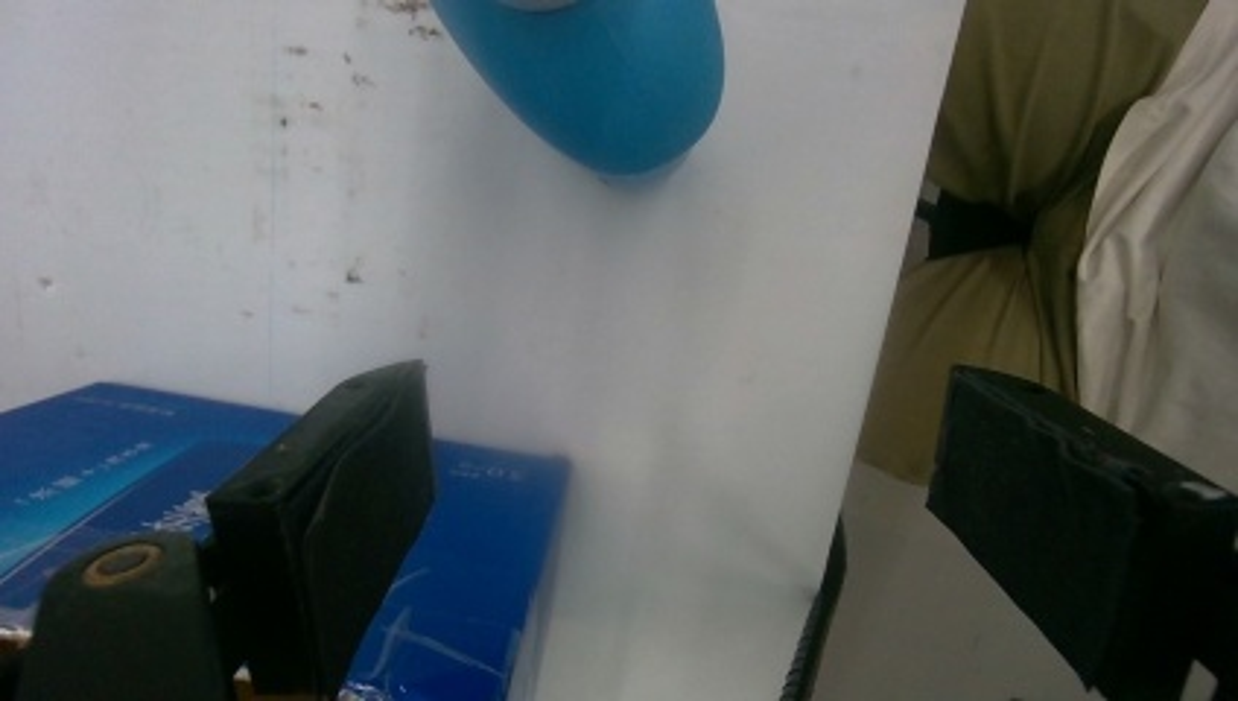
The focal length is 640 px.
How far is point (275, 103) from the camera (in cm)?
29.0
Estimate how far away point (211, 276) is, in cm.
30.9
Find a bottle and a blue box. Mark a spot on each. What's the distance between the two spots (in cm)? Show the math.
Bottle: pixel (605, 74), depth ≈ 12.5 cm
Blue box: pixel (162, 454), depth ≈ 25.9 cm
Gap in the image plane ≈ 21.0 cm
Depth gap = 25.9 − 12.5 = 13.4 cm
Straight-line distance = √(gap in the image plane² + depth gap²) = √(21.0² + 13.4²) = 24.9 cm
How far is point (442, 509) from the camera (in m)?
0.256
